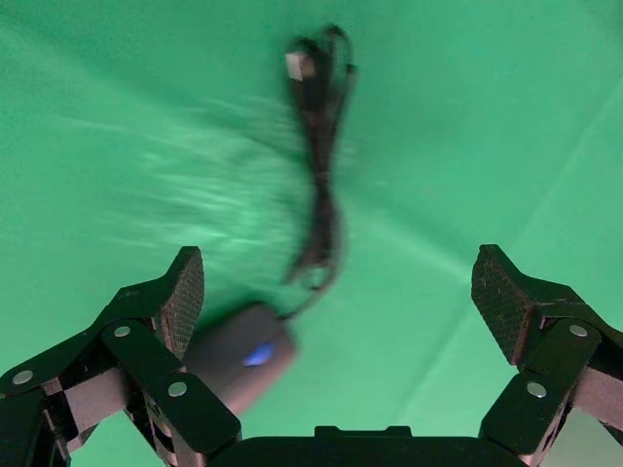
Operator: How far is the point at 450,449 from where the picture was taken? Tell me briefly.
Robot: Relative to the camera, the point at 450,449 sits at a depth of 2.6 in.
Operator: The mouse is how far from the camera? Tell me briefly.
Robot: The depth of the mouse is 9.8 in.
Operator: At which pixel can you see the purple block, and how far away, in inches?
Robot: The camera can't see the purple block from here.
